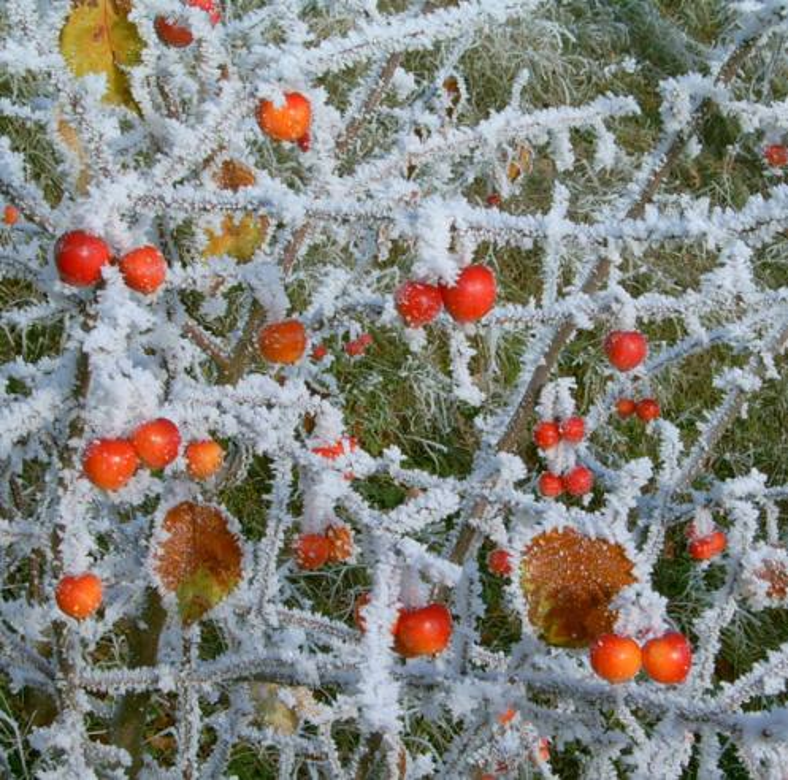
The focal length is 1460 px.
Set the gripper width for the orange berry located at (286, 118): how wide is it? Round it.
Answer:
2 cm
Would you mind estimating how wide the small red fruit located at (81, 257) is? Round it.
Answer:
2 cm
Compute the depth of the bright red berry cluster located at (649, 658) in camera coordinates. Round it.
Answer:
51 cm
Is the dried leaf located at (198, 558) or is the small red fruit located at (81, 257) the farther one from the camera?
Answer:
the dried leaf
